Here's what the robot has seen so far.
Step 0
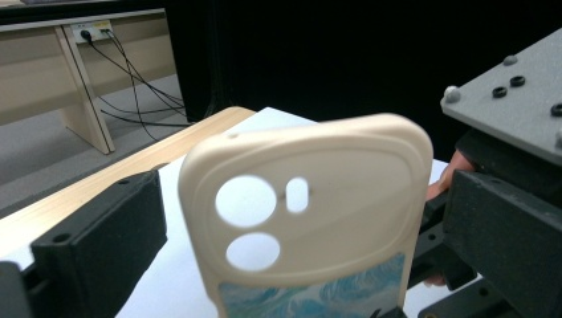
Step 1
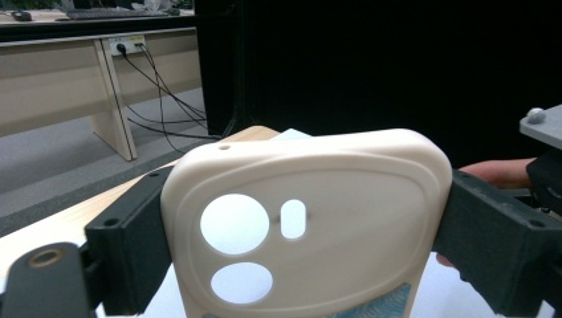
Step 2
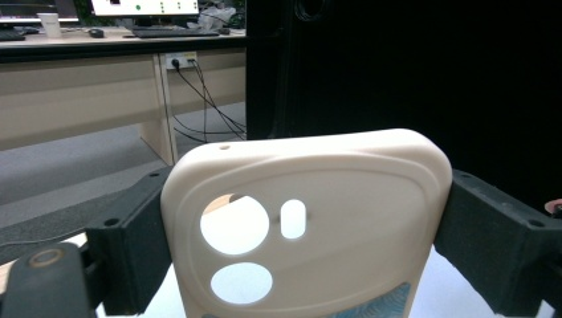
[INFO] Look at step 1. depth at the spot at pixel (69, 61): 129 cm
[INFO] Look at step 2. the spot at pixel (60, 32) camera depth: 131 cm
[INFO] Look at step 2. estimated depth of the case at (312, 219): 8 cm
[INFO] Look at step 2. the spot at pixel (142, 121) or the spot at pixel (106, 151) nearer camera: the spot at pixel (142, 121)
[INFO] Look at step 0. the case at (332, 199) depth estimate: 8 cm
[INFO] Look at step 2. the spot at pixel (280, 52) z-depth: 136 cm
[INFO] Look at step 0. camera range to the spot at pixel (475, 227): 9 cm
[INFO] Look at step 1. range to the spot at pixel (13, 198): 139 cm
